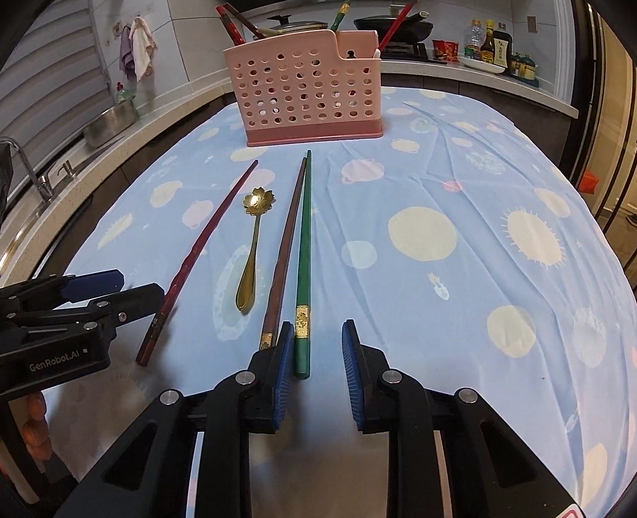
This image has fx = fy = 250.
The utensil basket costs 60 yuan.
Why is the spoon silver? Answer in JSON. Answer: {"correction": "The spoon is gold, not silver."}
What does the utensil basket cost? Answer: The utensil basket costs 60 yuan.
Determine whether the dark red chopstick at 204,242 is located at a distance greater than 35 centimetres from the camera. Answer: No.
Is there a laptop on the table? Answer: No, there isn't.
Which one's nearer, the blue planet-print cloth at 460,237 or the spot at pixel 135,121? Reply in plain English. Answer: The blue planet-print cloth at 460,237.
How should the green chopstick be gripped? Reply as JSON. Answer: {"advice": "Close the jaws gently across its thin shaft near the middle, then lift it straight up."}
